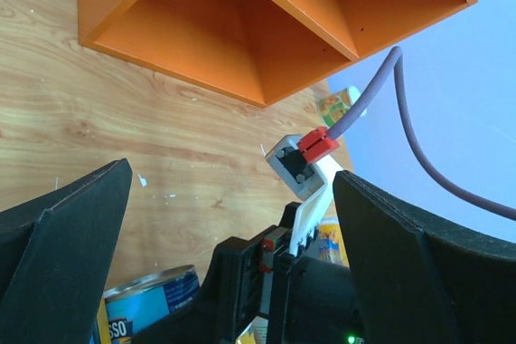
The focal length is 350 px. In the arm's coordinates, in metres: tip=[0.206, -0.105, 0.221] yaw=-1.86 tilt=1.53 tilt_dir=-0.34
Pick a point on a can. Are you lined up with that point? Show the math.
Can: pixel (137, 303)
Spot straight below the gripper: (25, 264)
Error right in the image ≈ 0.060 m
Error up in the image ≈ -0.026 m
Image right, in the arm's axes = (cos(yaw), sin(yaw)) = (cos(-1.86), sin(-1.86)) = (-0.285, -0.958)
Image up, in the arm's axes = (-sin(yaw), cos(yaw)) = (0.958, -0.285)
Move = error right × image right + error up × image up = 0.060 × (-0.285, -0.958) + (-0.026) × (0.958, -0.285) = (-0.042, -0.050) m
New position = tip + move = (0.206, -0.105) + (-0.042, -0.050) = (0.164, -0.155) m
Length of the move = √((-0.042)² + (-0.050)²) = 0.065 m
Lined up (within 0.02 m)? 0.065 ≥ 0.02, so no
